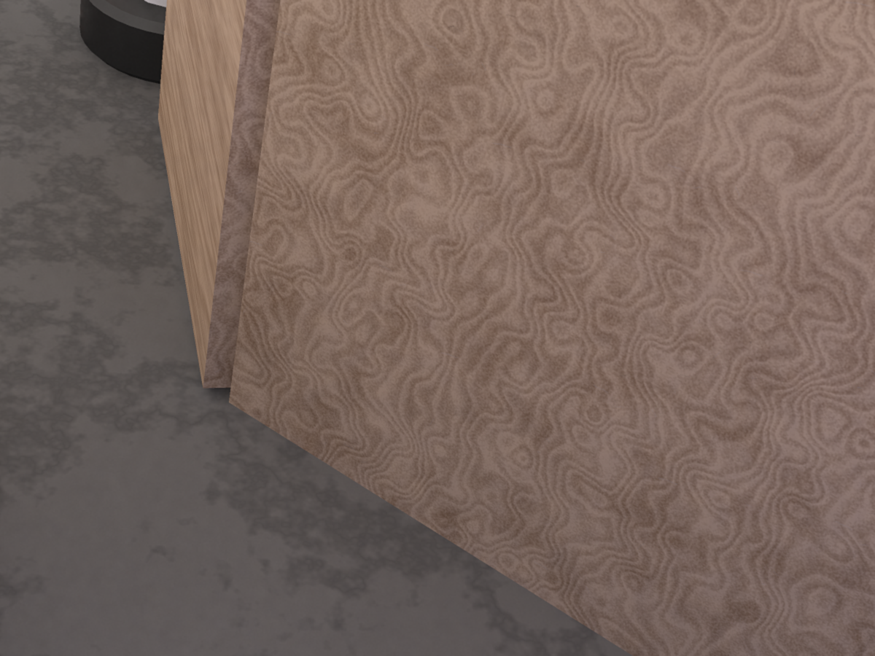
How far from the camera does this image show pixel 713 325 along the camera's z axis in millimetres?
441

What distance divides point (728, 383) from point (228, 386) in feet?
0.730

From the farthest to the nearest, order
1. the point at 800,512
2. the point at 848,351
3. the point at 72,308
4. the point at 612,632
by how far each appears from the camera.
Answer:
the point at 72,308 → the point at 612,632 → the point at 800,512 → the point at 848,351

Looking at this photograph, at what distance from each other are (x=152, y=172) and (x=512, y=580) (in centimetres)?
28.0

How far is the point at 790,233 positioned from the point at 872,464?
0.246ft

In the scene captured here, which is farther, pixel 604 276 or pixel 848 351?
pixel 604 276

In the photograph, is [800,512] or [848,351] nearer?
[848,351]

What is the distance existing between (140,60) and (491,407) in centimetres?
33.6

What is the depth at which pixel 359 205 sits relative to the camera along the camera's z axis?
499 millimetres

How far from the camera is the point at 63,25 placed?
788 millimetres

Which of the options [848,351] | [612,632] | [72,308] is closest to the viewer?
[848,351]

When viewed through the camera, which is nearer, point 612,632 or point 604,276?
point 604,276

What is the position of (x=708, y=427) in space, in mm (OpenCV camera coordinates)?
(84, 31, 460)

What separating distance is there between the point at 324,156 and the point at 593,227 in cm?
10.2

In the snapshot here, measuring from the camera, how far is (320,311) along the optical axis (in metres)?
0.534

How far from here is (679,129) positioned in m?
0.417

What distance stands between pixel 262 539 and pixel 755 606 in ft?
0.578

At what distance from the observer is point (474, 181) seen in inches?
18.36

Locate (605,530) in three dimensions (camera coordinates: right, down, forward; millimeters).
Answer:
(57, 69, 504)

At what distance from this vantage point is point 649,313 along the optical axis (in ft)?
1.483

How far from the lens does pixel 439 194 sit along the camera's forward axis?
1.565 feet

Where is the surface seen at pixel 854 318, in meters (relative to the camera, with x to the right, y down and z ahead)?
(0.117, -0.003, 0.413)

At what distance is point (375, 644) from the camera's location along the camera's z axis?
50.8 cm
